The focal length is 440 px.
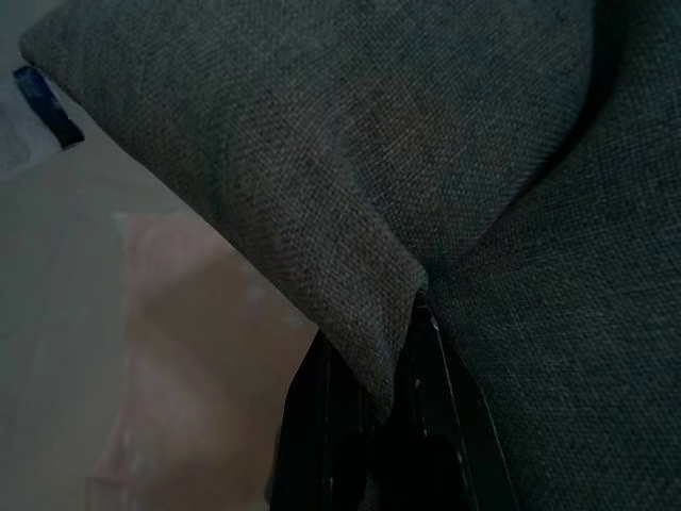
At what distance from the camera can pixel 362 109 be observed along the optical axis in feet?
0.243

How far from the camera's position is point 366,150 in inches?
2.93

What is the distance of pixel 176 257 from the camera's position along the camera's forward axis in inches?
14.02

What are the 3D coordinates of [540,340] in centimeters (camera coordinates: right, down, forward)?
(3.6, 1.6, 7.9)

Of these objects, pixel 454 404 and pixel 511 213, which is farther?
pixel 511 213

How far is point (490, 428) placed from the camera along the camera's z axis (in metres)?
0.066

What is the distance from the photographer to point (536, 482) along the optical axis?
72 millimetres

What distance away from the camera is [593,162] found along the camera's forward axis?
8.1cm

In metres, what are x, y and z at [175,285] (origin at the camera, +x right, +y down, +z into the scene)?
(-0.132, 0.024, 0.336)

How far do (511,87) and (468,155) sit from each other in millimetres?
15

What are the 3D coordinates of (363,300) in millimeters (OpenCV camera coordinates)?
(3, 7, 69)

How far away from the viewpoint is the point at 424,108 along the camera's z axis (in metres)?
0.077

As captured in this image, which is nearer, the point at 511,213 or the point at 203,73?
the point at 203,73

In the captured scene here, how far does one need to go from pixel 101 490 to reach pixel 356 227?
0.914ft

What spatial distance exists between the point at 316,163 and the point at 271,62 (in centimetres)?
1.8

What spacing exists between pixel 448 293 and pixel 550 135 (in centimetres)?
3.7

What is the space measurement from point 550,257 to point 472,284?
0.016m

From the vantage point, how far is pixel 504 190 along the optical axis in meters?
0.085

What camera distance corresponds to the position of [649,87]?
7.8 cm

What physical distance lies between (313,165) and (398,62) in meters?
0.026
